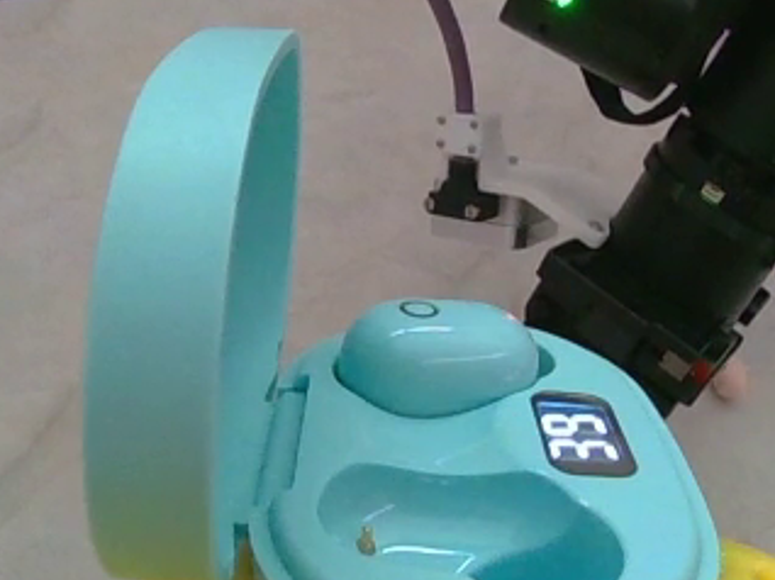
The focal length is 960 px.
- Guess the length of the light blue earbud. Report lengths in centimetres.
- 2.1 cm.
- Depth of the light blue charging case from the viewer in centimetres?
- 8.2 cm.
- whats closer to the camera the light blue earbud or the lid
- The lid.
